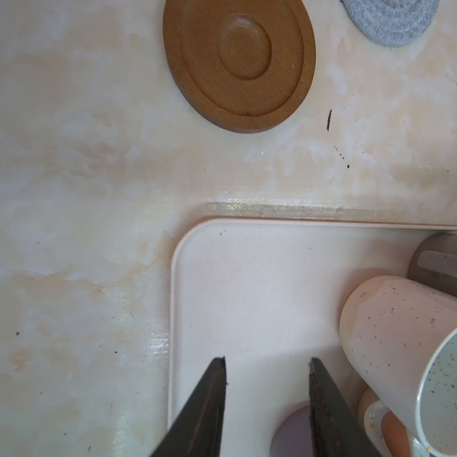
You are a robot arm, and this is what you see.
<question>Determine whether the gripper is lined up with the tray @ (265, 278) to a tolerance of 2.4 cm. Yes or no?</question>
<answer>no</answer>
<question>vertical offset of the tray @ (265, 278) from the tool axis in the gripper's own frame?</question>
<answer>down 4.5 cm</answer>
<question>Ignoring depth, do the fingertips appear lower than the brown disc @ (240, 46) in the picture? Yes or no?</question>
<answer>yes</answer>
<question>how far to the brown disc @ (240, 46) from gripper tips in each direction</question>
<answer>left 1.6 cm, up 11.2 cm, forward 15.8 cm</answer>
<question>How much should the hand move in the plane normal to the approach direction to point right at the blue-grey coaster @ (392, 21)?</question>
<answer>right 11.0 cm, up 13.4 cm</answer>
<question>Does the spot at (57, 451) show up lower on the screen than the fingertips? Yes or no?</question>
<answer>yes</answer>
